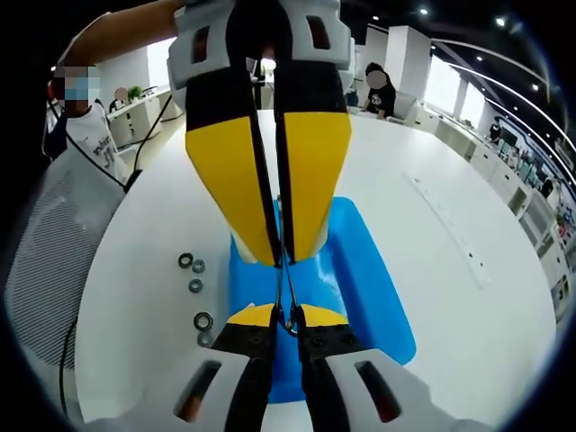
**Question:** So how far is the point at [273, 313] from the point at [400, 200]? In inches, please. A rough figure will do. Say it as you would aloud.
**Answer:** eleven inches

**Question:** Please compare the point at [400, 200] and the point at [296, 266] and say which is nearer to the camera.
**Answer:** the point at [296, 266]

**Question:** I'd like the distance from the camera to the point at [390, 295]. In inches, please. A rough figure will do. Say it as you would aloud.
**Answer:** five inches

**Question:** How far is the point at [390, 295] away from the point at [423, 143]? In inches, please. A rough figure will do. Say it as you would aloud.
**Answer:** twenty-eight inches

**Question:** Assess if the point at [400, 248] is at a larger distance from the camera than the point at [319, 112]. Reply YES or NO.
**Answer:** YES

